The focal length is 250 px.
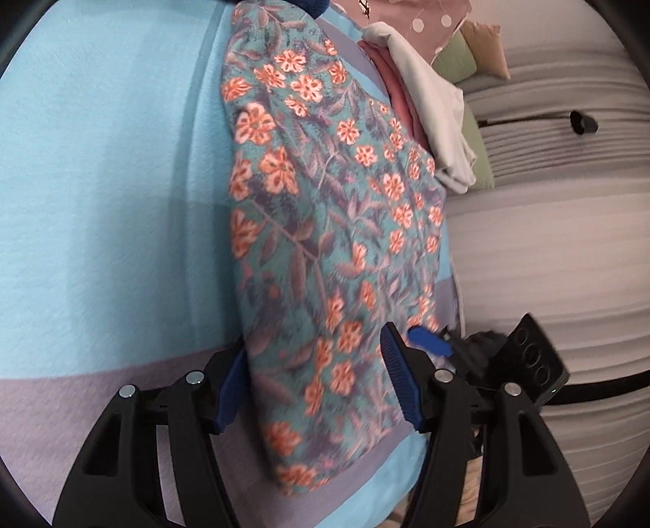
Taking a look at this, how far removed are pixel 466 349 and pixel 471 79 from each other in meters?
1.595

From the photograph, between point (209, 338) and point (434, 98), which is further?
point (434, 98)

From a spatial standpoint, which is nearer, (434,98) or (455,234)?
(434,98)

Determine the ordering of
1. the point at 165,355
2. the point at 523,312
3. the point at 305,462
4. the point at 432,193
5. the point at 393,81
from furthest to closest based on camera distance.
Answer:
the point at 523,312 > the point at 393,81 > the point at 432,193 > the point at 305,462 > the point at 165,355

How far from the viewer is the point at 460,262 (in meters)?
1.216

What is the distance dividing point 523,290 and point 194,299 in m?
1.417

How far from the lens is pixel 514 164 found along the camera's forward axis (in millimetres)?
925

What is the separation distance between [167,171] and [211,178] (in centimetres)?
1.9

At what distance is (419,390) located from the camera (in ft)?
0.236

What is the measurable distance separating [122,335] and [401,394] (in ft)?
0.332

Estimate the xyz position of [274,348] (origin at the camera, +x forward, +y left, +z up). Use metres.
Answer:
(0.096, 0.019, -0.034)

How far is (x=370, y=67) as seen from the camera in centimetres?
25.3

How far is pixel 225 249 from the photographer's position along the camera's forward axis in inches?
3.69

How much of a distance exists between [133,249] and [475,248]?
4.578 feet

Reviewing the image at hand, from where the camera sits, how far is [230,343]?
3.61 inches

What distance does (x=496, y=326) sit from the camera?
3.608 ft

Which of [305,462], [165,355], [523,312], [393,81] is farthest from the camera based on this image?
[523,312]

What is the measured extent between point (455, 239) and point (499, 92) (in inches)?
37.58

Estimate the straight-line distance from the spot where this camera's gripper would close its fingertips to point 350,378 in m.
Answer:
0.036

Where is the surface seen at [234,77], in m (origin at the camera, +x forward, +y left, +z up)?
(0.093, 0.044, 0.093)

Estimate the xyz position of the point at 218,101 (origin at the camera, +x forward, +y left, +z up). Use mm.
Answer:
(92, 49, 77)

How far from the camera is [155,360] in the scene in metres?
0.068

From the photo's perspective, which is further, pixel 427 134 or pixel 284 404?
pixel 427 134

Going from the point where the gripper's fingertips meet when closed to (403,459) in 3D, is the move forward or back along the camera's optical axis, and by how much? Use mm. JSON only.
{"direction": "forward", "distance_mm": 80}

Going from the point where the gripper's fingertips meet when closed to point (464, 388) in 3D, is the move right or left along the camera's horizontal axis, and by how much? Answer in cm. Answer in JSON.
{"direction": "right", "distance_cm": 4.8}

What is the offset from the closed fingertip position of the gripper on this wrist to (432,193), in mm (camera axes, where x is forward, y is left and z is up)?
(94, -111, 106)

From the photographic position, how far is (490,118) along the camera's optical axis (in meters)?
0.973
